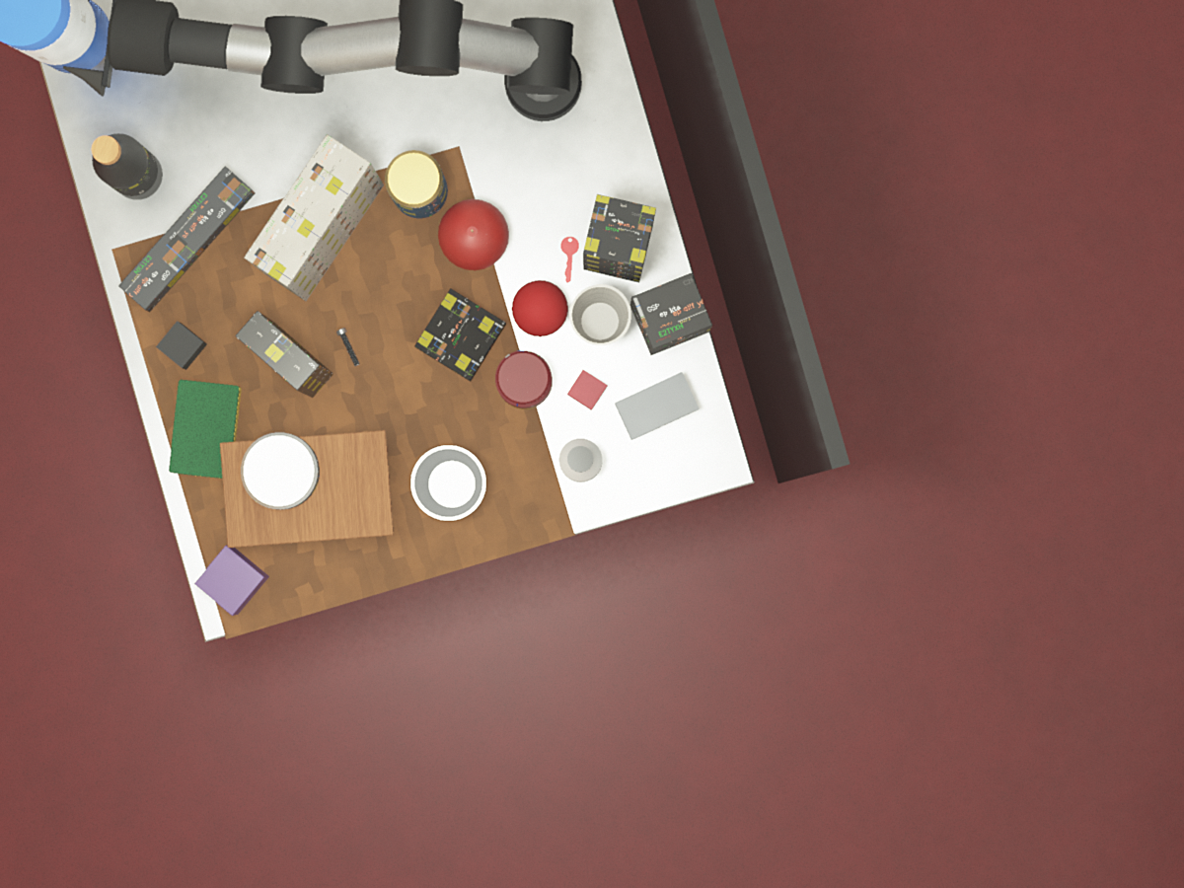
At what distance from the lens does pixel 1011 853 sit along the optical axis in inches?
164.10

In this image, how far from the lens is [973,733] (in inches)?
164.31

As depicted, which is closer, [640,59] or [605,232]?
[605,232]

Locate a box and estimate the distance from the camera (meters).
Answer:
(460,334), 3.464 meters

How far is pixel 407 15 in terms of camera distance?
3193mm

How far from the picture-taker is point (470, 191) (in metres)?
3.50

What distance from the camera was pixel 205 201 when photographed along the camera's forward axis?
11.354 feet

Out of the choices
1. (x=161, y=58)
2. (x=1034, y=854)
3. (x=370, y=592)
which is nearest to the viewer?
(x=161, y=58)

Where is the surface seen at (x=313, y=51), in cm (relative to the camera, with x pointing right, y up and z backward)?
(-30.3, 42.7, -323.9)

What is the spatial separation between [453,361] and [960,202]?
3.378ft

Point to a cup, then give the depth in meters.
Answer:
[600,315], 3.493 meters

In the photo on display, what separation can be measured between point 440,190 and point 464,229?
0.201ft

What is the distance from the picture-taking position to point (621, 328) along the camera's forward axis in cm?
344.5

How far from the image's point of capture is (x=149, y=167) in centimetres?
339.9

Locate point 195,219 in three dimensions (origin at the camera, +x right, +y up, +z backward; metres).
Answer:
(-0.461, 0.261, -3.460)

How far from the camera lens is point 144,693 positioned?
13.700 feet

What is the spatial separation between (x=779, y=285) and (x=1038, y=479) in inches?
41.64

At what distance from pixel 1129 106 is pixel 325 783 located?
4.857 ft

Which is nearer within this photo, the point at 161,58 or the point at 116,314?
the point at 161,58
